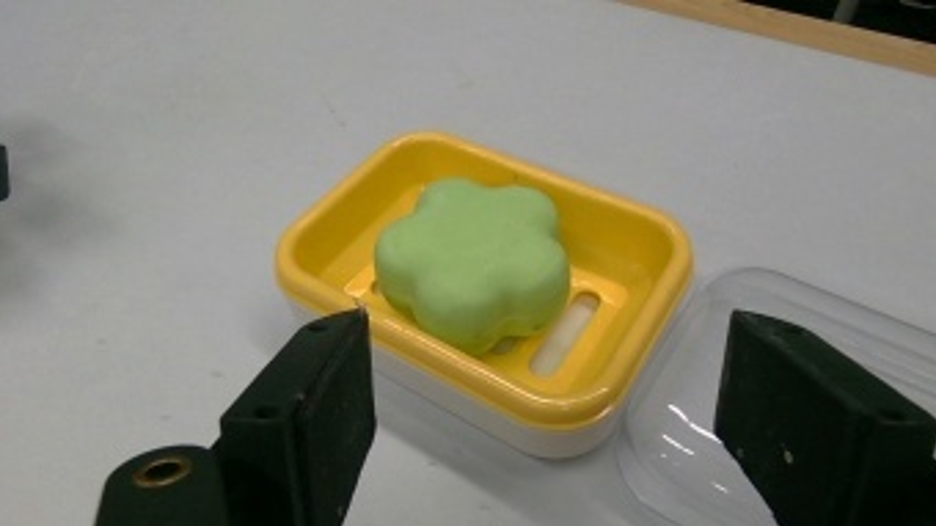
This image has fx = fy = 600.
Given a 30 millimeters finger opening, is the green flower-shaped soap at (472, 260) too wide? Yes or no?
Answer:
Yes.
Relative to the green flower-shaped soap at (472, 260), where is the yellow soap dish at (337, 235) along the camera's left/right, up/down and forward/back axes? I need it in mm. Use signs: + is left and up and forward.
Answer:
[52, 14, 40]
